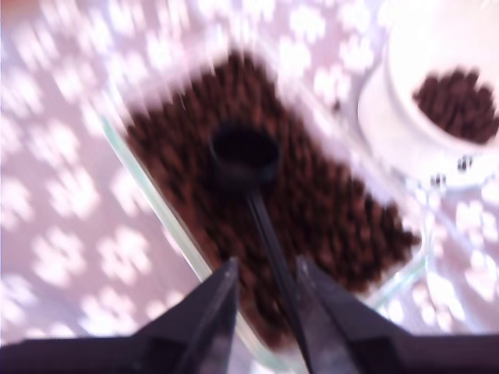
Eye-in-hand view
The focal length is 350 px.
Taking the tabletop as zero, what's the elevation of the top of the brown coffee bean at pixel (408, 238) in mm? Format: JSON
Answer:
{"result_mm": 57}
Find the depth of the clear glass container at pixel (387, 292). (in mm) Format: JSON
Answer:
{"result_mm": 174}
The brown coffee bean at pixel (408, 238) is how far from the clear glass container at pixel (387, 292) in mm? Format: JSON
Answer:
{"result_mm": 35}
